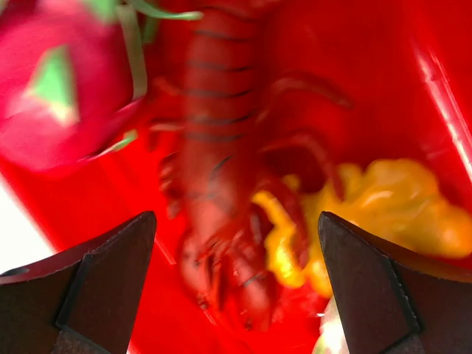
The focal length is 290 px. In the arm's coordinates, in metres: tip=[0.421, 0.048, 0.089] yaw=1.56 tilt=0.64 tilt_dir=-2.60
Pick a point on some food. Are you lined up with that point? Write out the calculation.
Food: pixel (214, 147)
Spot straight below the gripper: (259, 191)
Gap right in the image ~ -0.019 m
Gap up in the image ~ 0.032 m
Image right, in the arm's axes = (cos(yaw), sin(yaw)) = (cos(1.56), sin(1.56)) = (0.011, 1.000)
Image up, in the arm's axes = (-sin(yaw), cos(yaw)) = (-1.000, 0.011)
Move = gap right * image right + gap up * image up = -0.019 * (0.011, 1.000) + 0.032 * (-1.000, 0.011) = (-0.032, -0.019) m
New position = tip + move = (0.421, 0.048) + (-0.032, -0.019) = (0.389, 0.029) m
Length of the move = sqrt((-0.032)**2 + (-0.019)**2) = 0.037 m
Lined up (within 0.02 m)? 0.037 >= 0.02, so no
